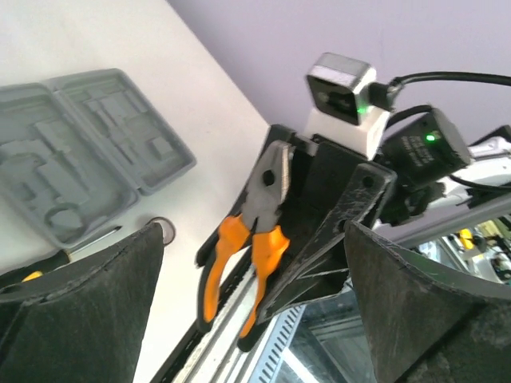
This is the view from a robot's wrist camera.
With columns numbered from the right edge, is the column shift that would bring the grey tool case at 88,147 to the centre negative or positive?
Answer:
negative
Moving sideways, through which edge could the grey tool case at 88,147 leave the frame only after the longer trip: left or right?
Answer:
right
